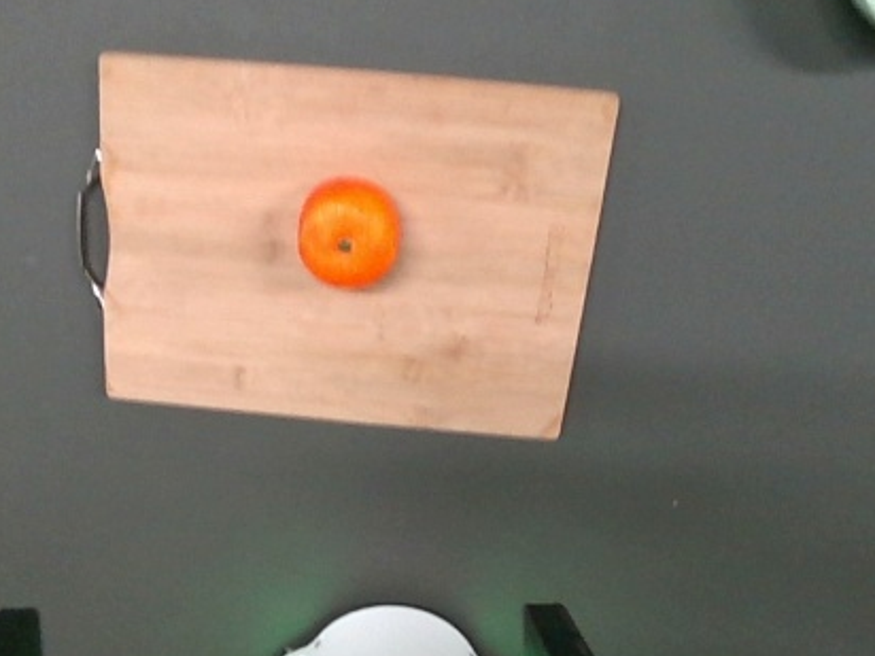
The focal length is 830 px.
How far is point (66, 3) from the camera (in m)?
0.523
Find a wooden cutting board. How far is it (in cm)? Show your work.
Pixel: (215, 147)
Edges: (110, 224), (590, 266)
Apparent size = sqrt((590 - 110)^2 + (266 - 224)^2) = 482 px
Real size: about 32.4 cm
Depth = focal length * real size / apparent size = 830 * 32.4 / 482 = 55.8 cm
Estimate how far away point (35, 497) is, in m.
0.641
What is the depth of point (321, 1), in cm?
51.4
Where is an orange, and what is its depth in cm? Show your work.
Pixel: (347, 221)
Edges: (342, 284), (357, 179)
Apparent size = sqrt((357 - 342)^2 + (284 - 179)^2) = 106 px
Real size: about 6.5 cm
Depth = focal length * real size / apparent size = 830 * 6.5 / 106 = 50.9 cm
